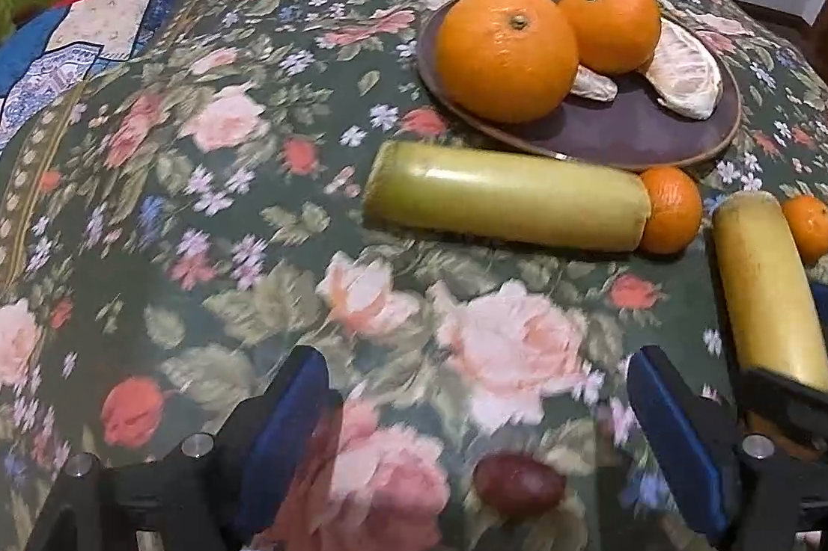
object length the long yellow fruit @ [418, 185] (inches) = 4.3
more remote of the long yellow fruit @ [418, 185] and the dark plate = dark plate
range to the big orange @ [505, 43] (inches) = 7.2
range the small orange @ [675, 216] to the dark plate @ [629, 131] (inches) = 2.9
